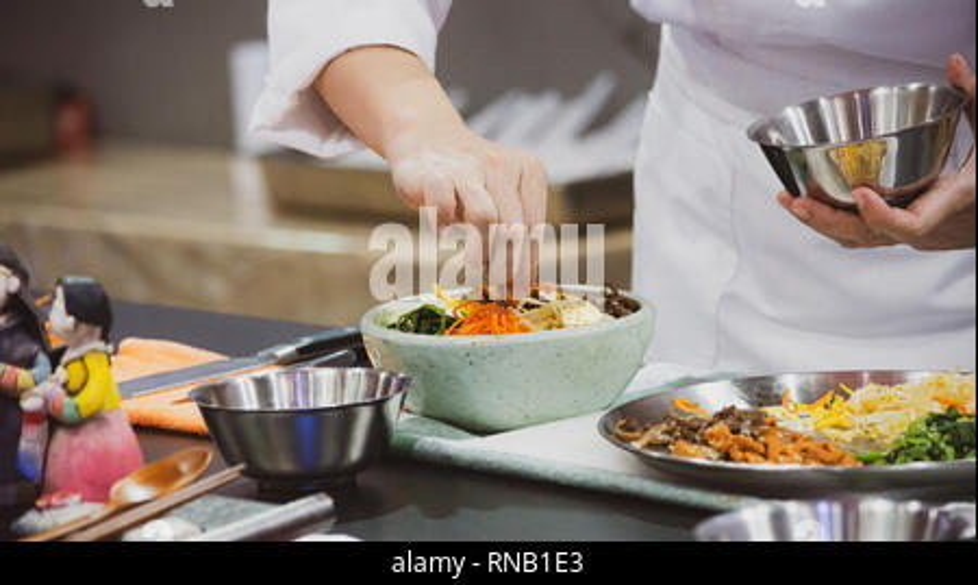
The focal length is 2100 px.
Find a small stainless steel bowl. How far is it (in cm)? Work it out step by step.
Location: (842, 523)
Edges: (696, 527), (972, 520)
Apparent size = √((972 − 696)² + (527 − 520)²) = 276 px
Physical size ≈ 14.2 cm
Depth = focal length × physical size / apparent size = 2100 × 14.2 / 276 = 108.0 cm
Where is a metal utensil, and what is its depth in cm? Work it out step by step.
Location: (248, 362)
Edges: (120, 392), (359, 335)
Apparent size = √((359 − 120)² + (392 − 335)²) = 246 px
Physical size ≈ 18.3 cm
Depth = focal length × physical size / apparent size = 2100 × 18.3 / 246 = 156.2 cm
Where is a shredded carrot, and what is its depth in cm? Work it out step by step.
Location: (485, 320)
Edges: (453, 314), (531, 327)
Apparent size = √((531 − 453)² + (327 − 314)²) = 79 px
Physical size ≈ 5.3 cm
Depth = focal length × physical size / apparent size = 2100 × 5.3 / 79 = 140.9 cm
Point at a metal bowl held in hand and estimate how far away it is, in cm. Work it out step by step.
Location: (863, 142)
Edges: (766, 155), (957, 127)
Apparent size = √((957 − 766)² + (155 − 127)²) = 193 px
Physical size ≈ 12.2 cm
Depth = focal length × physical size / apparent size = 2100 × 12.2 / 193 = 132.7 cm
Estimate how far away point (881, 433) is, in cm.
125.6
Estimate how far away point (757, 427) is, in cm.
126.9
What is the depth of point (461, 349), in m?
1.373
